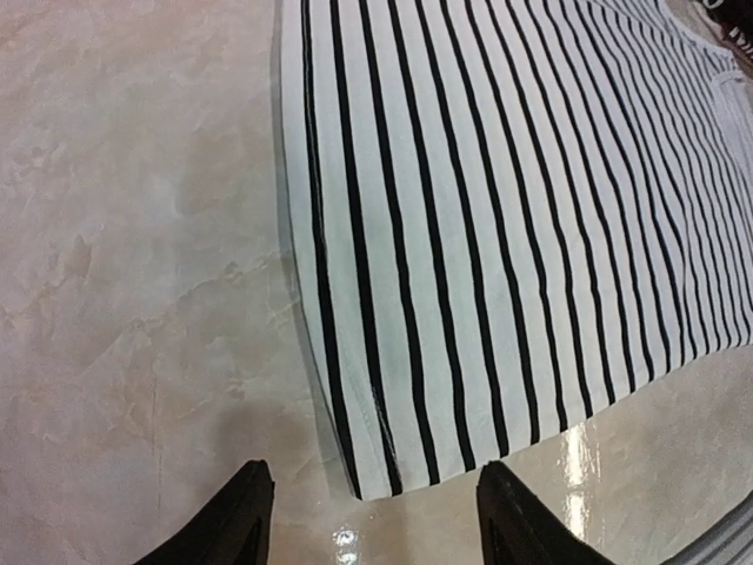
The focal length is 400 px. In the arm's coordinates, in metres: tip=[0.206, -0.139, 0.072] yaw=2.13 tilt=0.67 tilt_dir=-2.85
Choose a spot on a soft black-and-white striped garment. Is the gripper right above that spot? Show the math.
Soft black-and-white striped garment: pixel (519, 173)
Spot straight below the gripper: (340, 434)
Offset right in the image ≈ 0.095 m
Offset up in the image ≈ 0.129 m
Image right, in the arm's axes = (cos(yaw), sin(yaw)) = (cos(2.13), sin(2.13)) = (-0.531, 0.848)
Image up, in the arm's axes = (-sin(yaw), cos(yaw)) = (-0.848, -0.531)
Move = offset right × image right + offset up × image up = 0.095 × (-0.531, 0.848) + 0.129 × (-0.848, -0.531) = (-0.160, 0.012) m
Target = tip + move = (0.206, -0.139) + (-0.160, 0.012) = (0.046, -0.127) m
Length of the move = √((-0.160)² + 0.012²) = 0.160 m
Lined up (within 0.02 m)? 0.160 ≥ 0.02, so no
